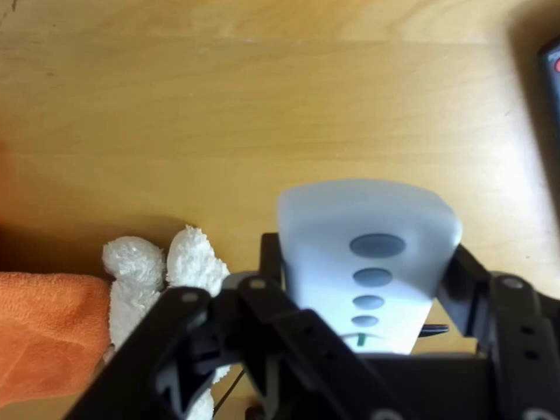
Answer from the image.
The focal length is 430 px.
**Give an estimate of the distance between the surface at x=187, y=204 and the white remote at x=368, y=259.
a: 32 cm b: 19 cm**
b

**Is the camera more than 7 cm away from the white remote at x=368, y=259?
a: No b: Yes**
b

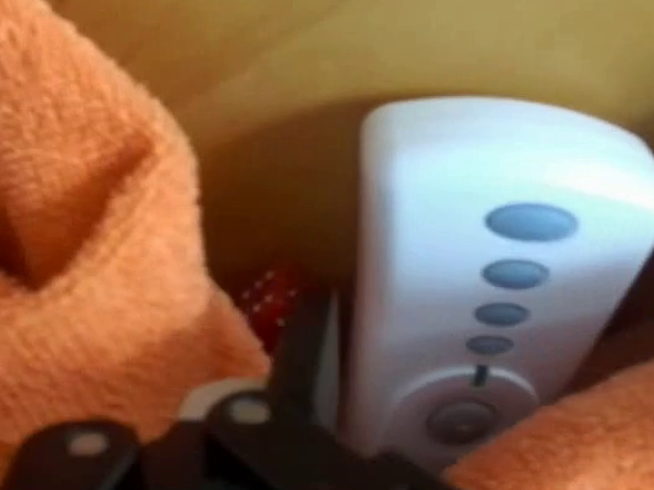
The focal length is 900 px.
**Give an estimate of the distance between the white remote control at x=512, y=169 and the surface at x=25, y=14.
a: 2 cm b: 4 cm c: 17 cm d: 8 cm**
d

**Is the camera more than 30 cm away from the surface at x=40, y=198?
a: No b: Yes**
a

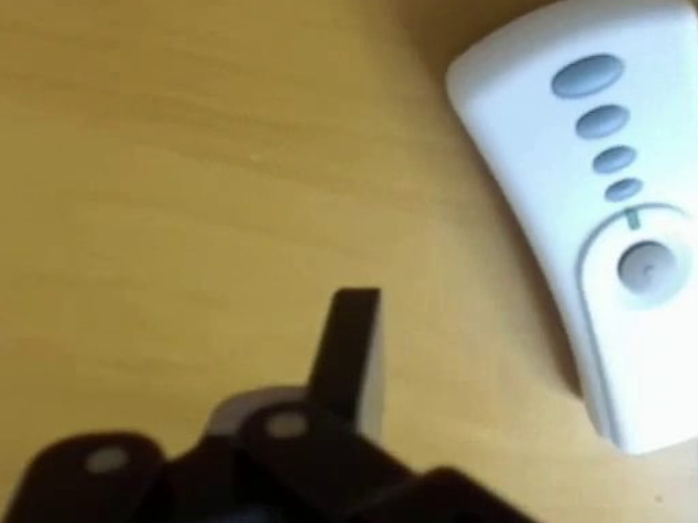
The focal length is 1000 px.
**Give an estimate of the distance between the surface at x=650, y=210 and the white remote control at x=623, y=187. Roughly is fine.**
1 cm.

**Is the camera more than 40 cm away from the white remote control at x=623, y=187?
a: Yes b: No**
b

